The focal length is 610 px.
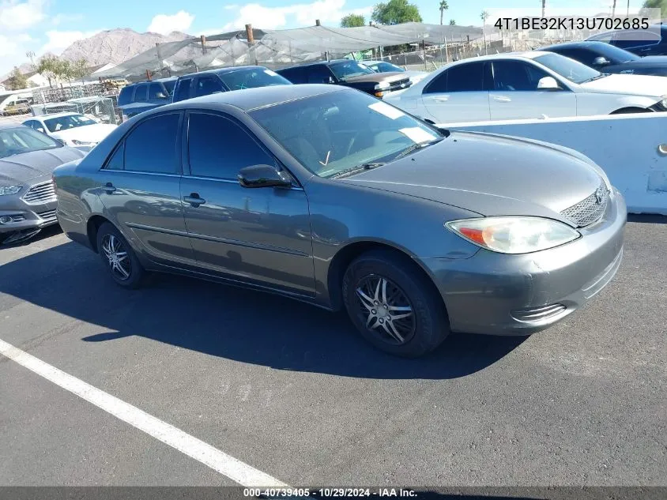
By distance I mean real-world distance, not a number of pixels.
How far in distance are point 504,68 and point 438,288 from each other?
6.65 metres

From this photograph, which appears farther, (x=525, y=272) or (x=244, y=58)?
(x=244, y=58)

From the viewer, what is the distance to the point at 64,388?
418cm

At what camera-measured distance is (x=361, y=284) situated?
381cm

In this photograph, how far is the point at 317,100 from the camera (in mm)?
4738

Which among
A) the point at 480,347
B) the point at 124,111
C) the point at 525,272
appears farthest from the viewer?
the point at 124,111

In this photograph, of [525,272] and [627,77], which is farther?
[627,77]

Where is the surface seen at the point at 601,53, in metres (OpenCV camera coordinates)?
(5.04, -3.71, 11.43)

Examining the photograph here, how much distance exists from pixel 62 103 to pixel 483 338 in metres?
20.8

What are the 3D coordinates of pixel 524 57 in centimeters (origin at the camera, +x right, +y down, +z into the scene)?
(284, -287, 902)

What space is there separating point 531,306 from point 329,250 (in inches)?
49.9

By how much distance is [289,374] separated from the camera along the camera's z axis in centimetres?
391

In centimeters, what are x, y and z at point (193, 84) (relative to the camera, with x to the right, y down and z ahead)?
(-326, -386, 1410)

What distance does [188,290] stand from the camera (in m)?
5.67

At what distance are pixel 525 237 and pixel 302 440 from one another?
1626 millimetres

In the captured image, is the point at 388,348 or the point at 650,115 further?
the point at 650,115

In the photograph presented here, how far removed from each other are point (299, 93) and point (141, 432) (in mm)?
2791

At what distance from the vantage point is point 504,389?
338cm

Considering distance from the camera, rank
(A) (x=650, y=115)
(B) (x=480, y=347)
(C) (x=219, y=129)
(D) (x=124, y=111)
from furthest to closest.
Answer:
(D) (x=124, y=111)
(A) (x=650, y=115)
(C) (x=219, y=129)
(B) (x=480, y=347)

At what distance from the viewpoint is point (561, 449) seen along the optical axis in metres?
2.85

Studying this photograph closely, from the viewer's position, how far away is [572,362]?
354 cm

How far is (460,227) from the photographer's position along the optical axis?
3.34 m

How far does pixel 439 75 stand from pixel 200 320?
6491 mm
